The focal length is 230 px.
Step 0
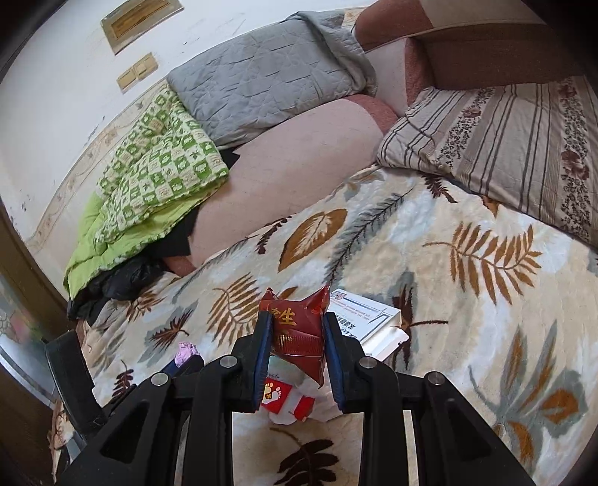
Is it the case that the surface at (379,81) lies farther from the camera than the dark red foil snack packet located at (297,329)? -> Yes
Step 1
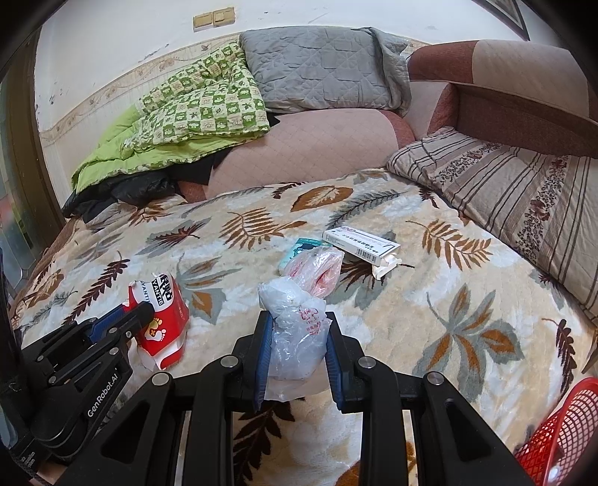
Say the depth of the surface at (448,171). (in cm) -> 44.9
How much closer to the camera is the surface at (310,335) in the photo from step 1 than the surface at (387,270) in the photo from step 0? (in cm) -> 16.6
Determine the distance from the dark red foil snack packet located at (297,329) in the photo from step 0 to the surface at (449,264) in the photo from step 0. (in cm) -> 21.5
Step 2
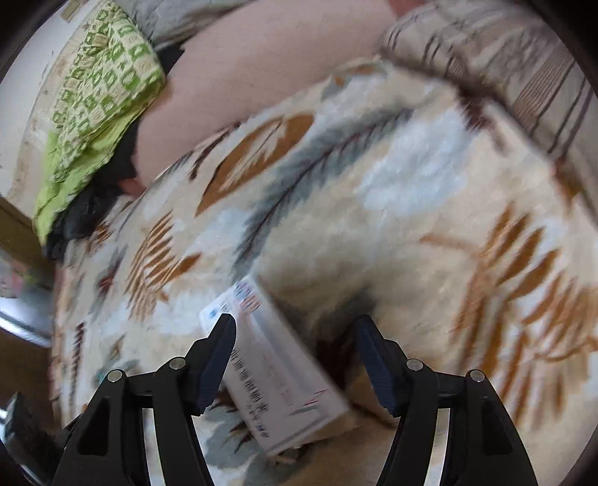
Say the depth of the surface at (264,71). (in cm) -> 28.0
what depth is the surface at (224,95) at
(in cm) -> 30.5
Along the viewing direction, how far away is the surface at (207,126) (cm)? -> 34.1
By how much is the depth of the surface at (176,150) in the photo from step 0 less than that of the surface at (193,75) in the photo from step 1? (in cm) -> 7.3
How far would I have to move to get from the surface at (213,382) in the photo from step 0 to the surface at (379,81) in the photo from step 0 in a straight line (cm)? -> 81.1
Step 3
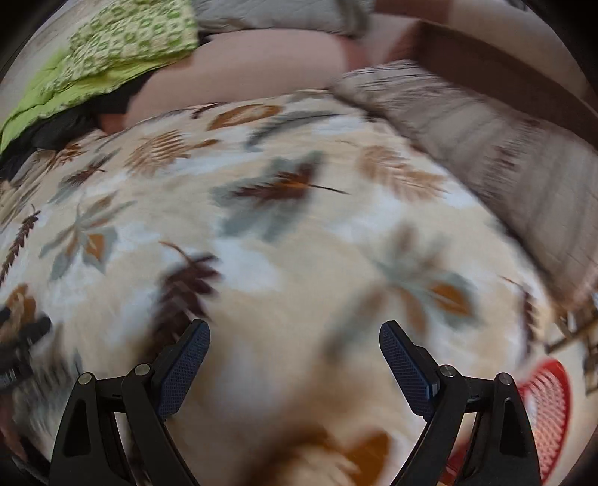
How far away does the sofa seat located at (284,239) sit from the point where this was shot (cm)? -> 20.6
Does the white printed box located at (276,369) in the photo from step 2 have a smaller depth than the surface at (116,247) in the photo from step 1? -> Yes
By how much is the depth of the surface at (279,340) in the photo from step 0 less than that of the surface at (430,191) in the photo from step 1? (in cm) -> 36.3
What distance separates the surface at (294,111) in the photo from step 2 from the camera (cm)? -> 26.2
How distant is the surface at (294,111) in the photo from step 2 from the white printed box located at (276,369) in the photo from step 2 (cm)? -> 29.7
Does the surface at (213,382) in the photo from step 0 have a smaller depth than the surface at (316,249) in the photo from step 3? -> Yes
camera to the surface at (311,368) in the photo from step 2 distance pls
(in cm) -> 10.3
